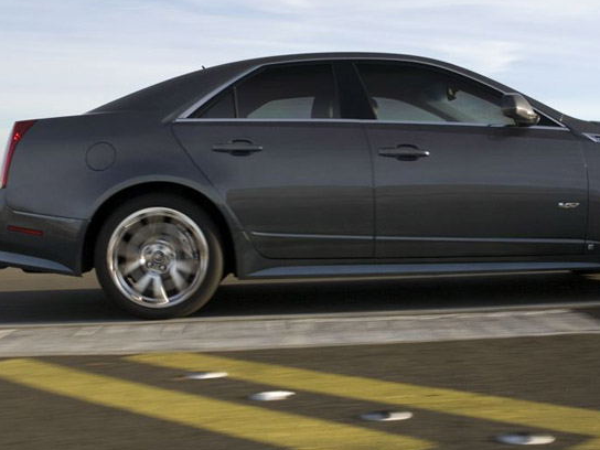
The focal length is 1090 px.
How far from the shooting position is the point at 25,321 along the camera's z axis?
6.70 m

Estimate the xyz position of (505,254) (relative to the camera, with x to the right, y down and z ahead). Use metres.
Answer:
(1.26, 0.18, 6.62)

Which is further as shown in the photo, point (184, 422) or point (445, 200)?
point (445, 200)

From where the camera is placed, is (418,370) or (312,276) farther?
(312,276)

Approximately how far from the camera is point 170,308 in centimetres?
644

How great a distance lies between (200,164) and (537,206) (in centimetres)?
205

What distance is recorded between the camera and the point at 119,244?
6483mm

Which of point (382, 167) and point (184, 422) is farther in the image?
point (382, 167)

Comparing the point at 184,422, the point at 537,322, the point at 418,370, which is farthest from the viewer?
the point at 537,322

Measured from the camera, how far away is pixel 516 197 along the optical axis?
6564 millimetres

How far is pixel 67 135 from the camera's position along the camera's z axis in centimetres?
657

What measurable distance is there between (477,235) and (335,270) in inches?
34.7

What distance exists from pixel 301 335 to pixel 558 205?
193cm

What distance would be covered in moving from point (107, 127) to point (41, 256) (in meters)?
0.85

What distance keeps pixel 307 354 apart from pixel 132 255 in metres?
1.73

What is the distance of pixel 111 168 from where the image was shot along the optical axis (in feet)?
21.2

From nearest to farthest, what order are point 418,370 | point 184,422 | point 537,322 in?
point 184,422 < point 418,370 < point 537,322

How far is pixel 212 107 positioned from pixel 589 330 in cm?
262

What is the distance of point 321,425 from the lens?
3.76 meters

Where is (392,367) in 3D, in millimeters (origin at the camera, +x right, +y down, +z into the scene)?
(402, 623, 4761)

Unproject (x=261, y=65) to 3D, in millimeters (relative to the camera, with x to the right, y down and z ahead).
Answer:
(-233, -982, 6762)

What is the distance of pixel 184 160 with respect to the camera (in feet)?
21.2

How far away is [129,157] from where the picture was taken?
6465mm
